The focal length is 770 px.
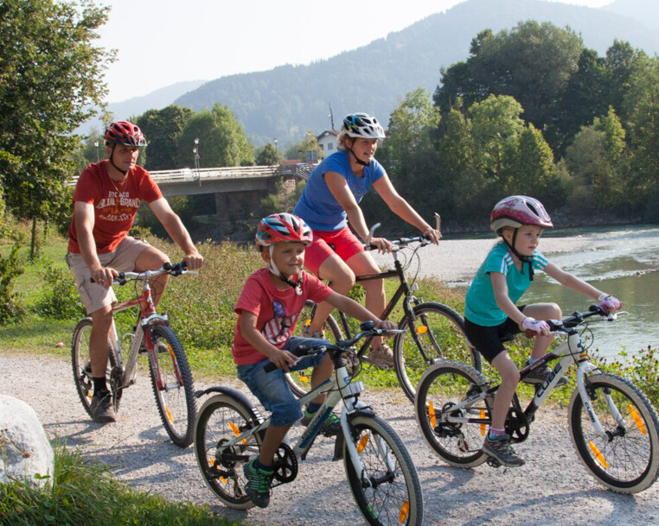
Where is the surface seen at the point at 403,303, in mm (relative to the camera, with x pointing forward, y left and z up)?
(6587, -636, -350)

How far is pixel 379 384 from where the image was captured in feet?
25.7

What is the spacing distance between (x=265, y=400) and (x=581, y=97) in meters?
73.7

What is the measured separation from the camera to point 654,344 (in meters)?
14.7

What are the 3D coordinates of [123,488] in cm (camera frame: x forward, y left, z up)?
(474, 128, -140)

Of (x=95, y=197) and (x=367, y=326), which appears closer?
(x=367, y=326)

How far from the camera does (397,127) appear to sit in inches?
2919

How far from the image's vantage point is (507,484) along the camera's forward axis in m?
4.89

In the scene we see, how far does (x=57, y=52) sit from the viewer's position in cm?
3212

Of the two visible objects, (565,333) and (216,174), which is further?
(216,174)

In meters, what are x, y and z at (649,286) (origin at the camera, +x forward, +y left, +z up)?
(24.83, -10.36, -0.76)

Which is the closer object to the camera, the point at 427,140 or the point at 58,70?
the point at 58,70

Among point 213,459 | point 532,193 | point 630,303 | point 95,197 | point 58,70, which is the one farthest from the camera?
point 532,193

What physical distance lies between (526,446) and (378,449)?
2.02 metres

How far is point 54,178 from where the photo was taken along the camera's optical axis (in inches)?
1315

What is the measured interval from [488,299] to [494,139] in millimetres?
60865

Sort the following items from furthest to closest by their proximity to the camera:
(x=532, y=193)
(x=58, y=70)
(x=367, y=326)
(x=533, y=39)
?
(x=533, y=39) > (x=532, y=193) > (x=58, y=70) > (x=367, y=326)

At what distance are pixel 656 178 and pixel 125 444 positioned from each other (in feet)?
179

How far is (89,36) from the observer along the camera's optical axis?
33.4 metres

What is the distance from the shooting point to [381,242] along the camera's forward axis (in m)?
6.19

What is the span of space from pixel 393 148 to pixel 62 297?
2337 inches

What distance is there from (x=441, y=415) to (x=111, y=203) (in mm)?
3030

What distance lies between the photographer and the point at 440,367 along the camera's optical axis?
5.18m
